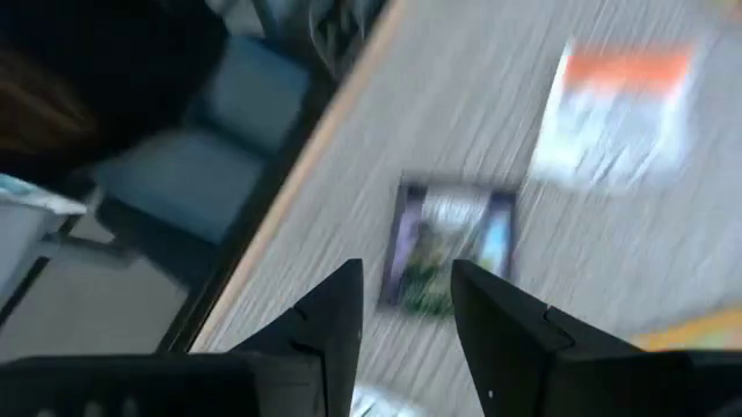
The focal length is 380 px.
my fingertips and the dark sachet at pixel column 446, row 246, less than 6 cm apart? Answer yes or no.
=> no
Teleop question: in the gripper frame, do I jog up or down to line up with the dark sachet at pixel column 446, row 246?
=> down
